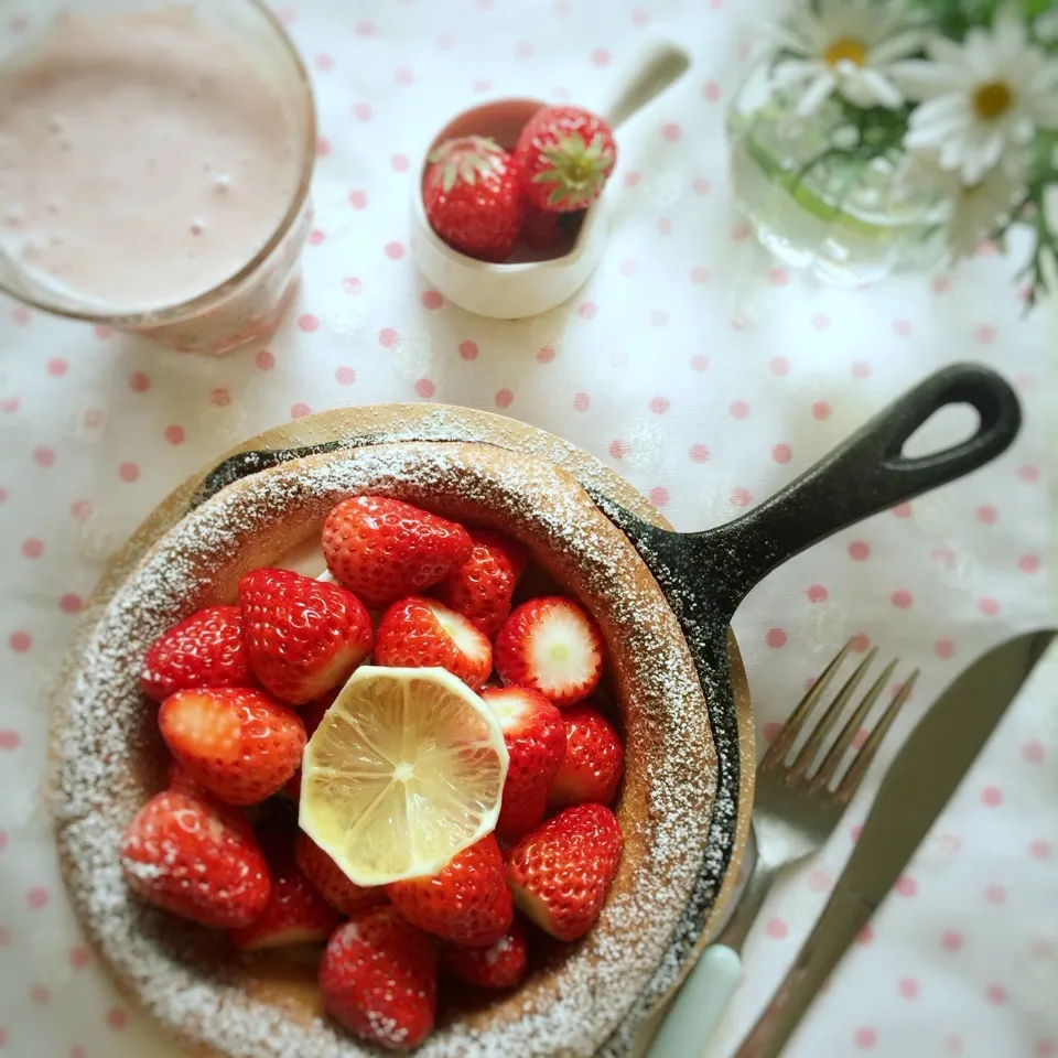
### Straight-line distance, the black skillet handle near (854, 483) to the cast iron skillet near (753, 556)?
Around 3.0 centimeters

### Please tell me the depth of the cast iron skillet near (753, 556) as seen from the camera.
Around 36.8 centimeters

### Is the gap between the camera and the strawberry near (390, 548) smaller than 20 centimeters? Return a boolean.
False

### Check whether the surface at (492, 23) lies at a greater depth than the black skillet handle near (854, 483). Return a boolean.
True

